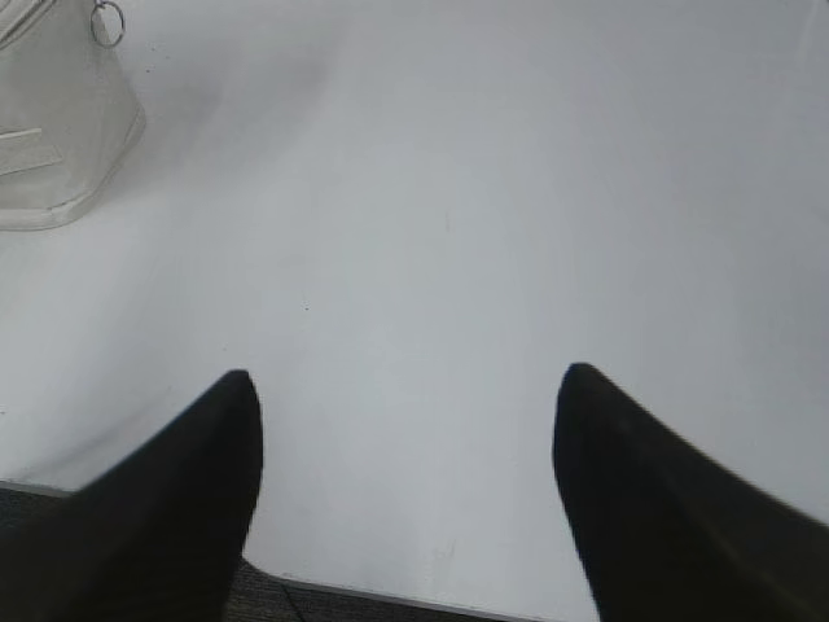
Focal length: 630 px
In the wrist-mounted camera's picture, how far above or below the tool's aim does the bag at (70, 109) appear in centimetres?
up by 0.7
Is the bag at (70, 109) located on the left relative to the gripper in this image?
yes
how far away is the bag at (70, 109) from the camera in this shot
I need it in centimetres. Leave out the unit.
41.3
